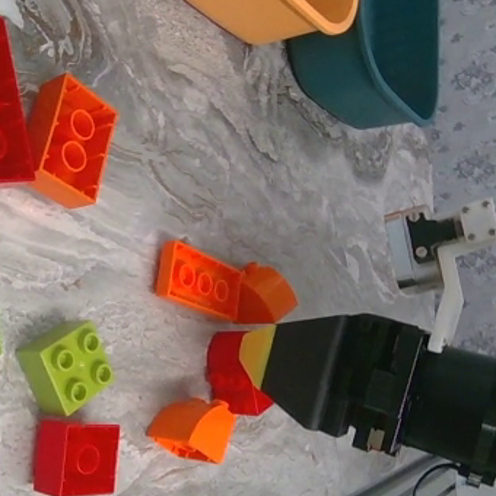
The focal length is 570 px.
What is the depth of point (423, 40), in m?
0.505
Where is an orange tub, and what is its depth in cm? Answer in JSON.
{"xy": [260, 8], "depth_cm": 32.6}
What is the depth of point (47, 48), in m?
0.265
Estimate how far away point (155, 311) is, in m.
0.318
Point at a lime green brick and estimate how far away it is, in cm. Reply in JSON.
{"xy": [66, 365], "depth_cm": 24.7}
